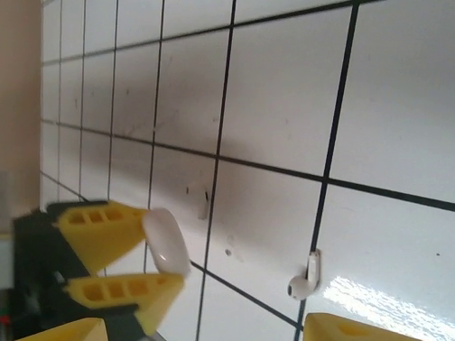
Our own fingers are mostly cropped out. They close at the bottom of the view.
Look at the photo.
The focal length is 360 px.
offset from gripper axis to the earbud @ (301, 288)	Right: 0.064 m, down: 0.076 m.
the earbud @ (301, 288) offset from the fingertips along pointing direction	0.108 m.
